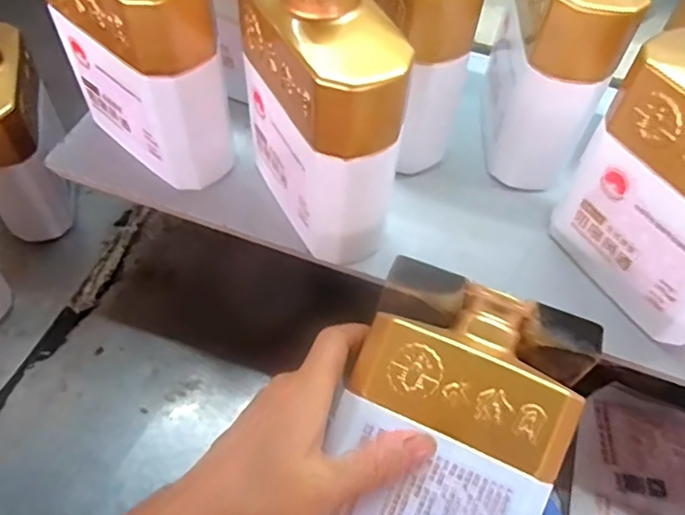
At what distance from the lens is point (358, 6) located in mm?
266

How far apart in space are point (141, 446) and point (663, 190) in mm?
357

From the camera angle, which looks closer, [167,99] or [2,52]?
[167,99]

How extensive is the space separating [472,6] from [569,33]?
0.053 m

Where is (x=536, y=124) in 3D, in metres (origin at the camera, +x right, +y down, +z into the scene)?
(0.119, -0.081, 0.351)

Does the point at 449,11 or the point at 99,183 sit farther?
the point at 99,183

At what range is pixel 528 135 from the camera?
35.9cm

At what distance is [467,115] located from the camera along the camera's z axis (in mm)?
423

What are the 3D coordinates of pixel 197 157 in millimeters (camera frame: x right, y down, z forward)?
(-89, -62, 358)

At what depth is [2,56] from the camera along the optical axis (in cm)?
41.1

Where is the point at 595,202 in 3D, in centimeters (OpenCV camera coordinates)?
(14.4, -3.1, 32.5)

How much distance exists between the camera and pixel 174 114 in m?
0.327

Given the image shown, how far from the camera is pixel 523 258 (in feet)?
1.175

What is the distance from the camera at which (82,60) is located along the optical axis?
35.2cm

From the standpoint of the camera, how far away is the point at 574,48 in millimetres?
311

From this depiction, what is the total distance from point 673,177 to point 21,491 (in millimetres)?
426

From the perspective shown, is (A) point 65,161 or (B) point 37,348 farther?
(B) point 37,348

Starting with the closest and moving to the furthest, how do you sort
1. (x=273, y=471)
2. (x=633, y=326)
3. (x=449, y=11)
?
(x=273, y=471) → (x=449, y=11) → (x=633, y=326)

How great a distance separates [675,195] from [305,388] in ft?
0.676

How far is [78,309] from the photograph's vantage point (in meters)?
0.463

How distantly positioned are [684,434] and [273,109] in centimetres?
38.0

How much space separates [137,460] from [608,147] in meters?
0.352

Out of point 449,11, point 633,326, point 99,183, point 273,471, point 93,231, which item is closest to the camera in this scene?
point 273,471
